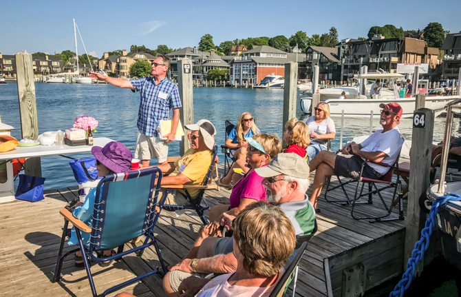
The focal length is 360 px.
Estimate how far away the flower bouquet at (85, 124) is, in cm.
464.8
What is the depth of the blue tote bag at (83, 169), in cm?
381.4
